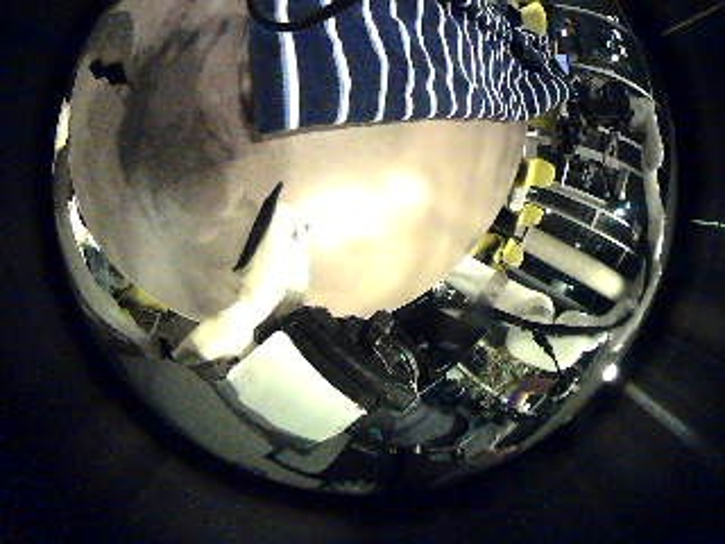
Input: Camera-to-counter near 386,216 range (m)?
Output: about 0.153 m
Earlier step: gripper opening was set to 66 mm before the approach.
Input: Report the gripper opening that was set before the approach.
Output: 66 mm
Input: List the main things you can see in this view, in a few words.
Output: Striped cloth, pale tabletop, thin dark object, white sheet-like item, yellow objects, dark clutter
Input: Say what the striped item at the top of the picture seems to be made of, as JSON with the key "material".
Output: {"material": "fabric"}
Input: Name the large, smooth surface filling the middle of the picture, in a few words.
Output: A pale tabletop
